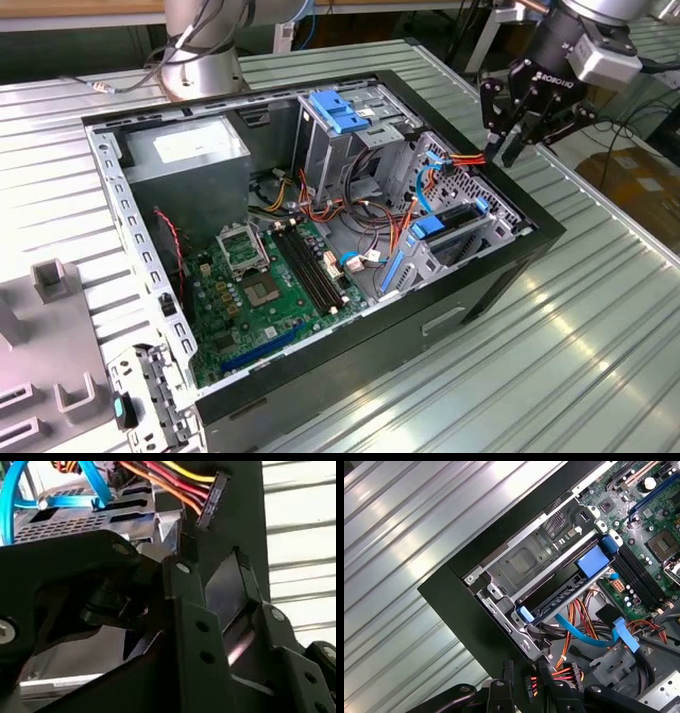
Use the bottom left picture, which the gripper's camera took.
<question>Which is nearest the camera out of the black plug seen at (x=211, y=497) and point (x=202, y=620)? Answer in JSON.</question>
<answer>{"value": "point (x=202, y=620)"}</answer>
<question>Could you check which is nearer to the camera, point (x=108, y=617) or point (x=142, y=674)? Answer in JSON.</question>
<answer>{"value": "point (x=142, y=674)"}</answer>
<question>Find the depth of point (x=230, y=549). (in millimetres) Answer in JSON.</question>
<answer>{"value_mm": 186}</answer>
<question>Point (x=30, y=467) or point (x=277, y=673): which one is nearer the camera? Answer in JSON.</question>
<answer>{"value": "point (x=277, y=673)"}</answer>
<question>Tell me the distance from the camera to point (x=114, y=537). (in millimetres) Answer in JSON.</question>
<answer>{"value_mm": 115}</answer>
<question>Estimate how far the black plug seen at (x=211, y=497) lies from point (x=30, y=467) in the physical scene. (in millimetres) Answer in JSON.</question>
<answer>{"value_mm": 234}</answer>
